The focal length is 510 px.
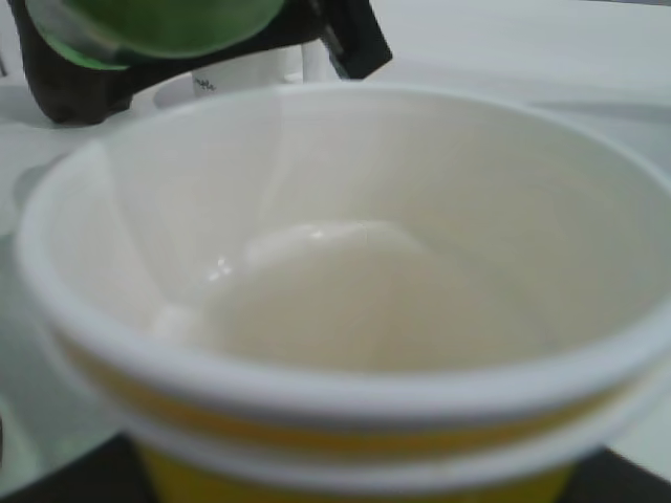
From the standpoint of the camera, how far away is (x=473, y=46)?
43.9cm

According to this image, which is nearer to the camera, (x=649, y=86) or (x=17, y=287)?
(x=17, y=287)

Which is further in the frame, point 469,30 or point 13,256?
point 469,30

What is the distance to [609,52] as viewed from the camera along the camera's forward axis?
1.377ft

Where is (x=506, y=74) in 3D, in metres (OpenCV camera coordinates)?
(0.128, -0.120, 0.389)

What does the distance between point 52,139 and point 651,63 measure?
1.406 ft

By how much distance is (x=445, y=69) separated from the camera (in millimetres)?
401

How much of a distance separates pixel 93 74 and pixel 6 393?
0.697 ft

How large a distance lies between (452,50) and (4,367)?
385mm

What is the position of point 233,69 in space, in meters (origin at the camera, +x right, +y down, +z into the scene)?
(-0.063, -0.102, 0.320)

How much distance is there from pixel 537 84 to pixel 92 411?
0.35 m

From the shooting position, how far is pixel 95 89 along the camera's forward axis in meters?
0.32

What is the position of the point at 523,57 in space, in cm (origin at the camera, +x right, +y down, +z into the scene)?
(15.1, -14.2, 41.7)

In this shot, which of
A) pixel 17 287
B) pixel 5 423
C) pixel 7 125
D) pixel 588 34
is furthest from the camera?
pixel 588 34

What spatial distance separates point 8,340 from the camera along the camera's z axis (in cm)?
18.5

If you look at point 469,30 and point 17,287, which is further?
point 469,30

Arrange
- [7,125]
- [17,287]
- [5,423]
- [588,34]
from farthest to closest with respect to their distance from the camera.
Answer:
[588,34], [7,125], [17,287], [5,423]

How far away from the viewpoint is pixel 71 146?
11.93 inches

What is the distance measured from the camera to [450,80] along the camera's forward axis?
0.38 m

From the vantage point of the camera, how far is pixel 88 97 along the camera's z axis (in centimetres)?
32.0

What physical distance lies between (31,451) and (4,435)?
1.0cm

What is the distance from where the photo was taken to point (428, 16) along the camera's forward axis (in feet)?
1.65
